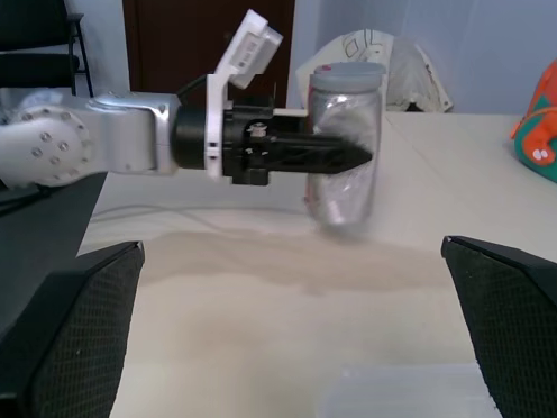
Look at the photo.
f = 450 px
Compare the surface at (x=227, y=343) with the surface at (x=310, y=267): which one is closer to the camera? Reply in plain English.
Weighing the surface at (x=227, y=343) against the surface at (x=310, y=267) for camera distance, the nearer is the surface at (x=227, y=343).

Say whether the surface at (x=325, y=69) sits closer to the lens than the surface at (x=319, y=251) does. (yes/no)
yes

Depth to the surface at (x=256, y=146), please. Reply in plain English.
From where the picture was taken, the surface at (x=256, y=146) is about 0.299 m away.

What's the depth of the surface at (x=224, y=367) in this frame? Reply in plain English.
The distance between the camera and the surface at (x=224, y=367) comes out to 0.273 m.

Between the surface at (x=310, y=267) and the surface at (x=256, y=146), how far is it? Reply in plain English.
The surface at (x=310, y=267) lies at a distance from the surface at (x=256, y=146) of about 0.122 m.

How far does the camera sit from the surface at (x=337, y=124)? Reply in plain English.
The camera sees the surface at (x=337, y=124) at a depth of 0.314 m.

